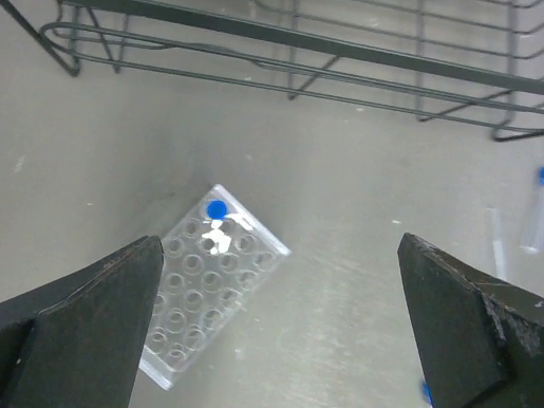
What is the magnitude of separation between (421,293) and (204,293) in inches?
9.28

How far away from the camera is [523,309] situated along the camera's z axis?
81 mm

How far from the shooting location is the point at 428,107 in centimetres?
38.8

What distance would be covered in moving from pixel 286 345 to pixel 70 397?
0.898 feet

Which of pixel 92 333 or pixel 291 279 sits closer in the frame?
pixel 92 333

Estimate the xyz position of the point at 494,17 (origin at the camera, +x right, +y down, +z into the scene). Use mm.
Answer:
(227, -190, 409)

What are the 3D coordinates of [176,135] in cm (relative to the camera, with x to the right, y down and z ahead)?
(-7.8, -5.6, 33.9)

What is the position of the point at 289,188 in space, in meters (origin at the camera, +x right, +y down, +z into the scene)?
(0.015, -0.013, 0.355)

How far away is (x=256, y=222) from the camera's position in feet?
1.11

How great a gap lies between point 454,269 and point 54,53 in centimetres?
27.1

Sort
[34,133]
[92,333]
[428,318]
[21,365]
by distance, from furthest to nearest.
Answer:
1. [34,133]
2. [428,318]
3. [92,333]
4. [21,365]

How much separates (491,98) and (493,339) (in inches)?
15.07

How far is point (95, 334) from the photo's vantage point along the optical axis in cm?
9.9

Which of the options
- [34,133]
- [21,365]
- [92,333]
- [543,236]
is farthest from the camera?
[543,236]

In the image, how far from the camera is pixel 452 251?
1.252 feet

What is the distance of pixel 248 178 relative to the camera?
0.35 meters

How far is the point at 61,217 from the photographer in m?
0.32

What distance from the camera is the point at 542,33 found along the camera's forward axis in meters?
0.42

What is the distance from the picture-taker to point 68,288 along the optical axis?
3.78 inches

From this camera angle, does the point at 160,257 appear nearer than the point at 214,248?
Yes

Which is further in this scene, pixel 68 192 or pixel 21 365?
pixel 68 192

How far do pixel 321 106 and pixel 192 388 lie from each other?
0.26 meters

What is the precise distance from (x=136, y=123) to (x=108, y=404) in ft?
0.87
